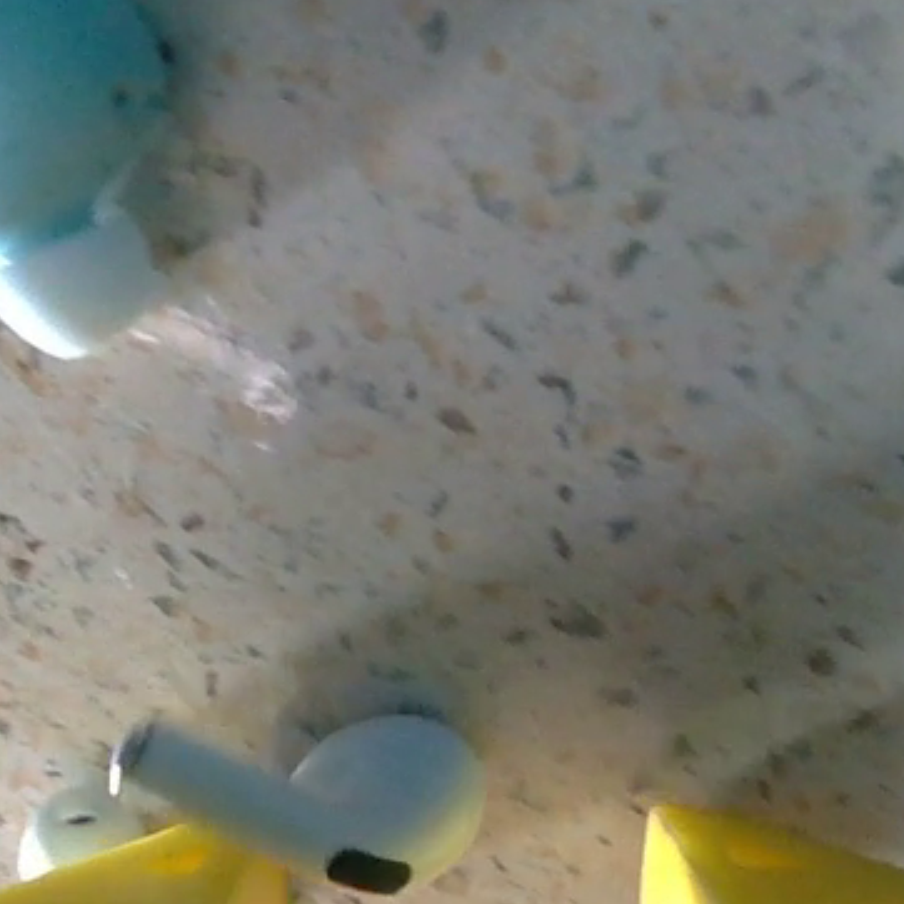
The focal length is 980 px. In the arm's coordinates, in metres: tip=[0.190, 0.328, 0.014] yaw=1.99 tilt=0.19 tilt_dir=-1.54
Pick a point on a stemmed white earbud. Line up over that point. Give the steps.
Stemmed white earbud: pixel (378, 792)
Where the gripper would land: (465, 857)
Gap right in the picture: about -0.007 m
Gap up in the picture: about 0.011 m
Picture right, in the arm's axes = (cos(yaw), sin(yaw)) = (cos(1.99), sin(1.99)) = (-0.407, 0.913)
Picture up, in the arm's axes = (-sin(yaw), cos(yaw)) = (-0.913, -0.407)
Move = gap right * picture right + gap up * picture up = -0.007 * (-0.407, 0.913) + 0.011 * (-0.913, -0.407) = (-0.007, -0.011) m
Goal = tip + move = (0.190, 0.328) + (-0.007, -0.011) = (0.183, 0.317) m
Length of the move = sqrt((-0.007)^2 + (-0.011)^2) = 0.013 m
Already lined up (within 0.02 m)? 0.013 < 0.02, so yes
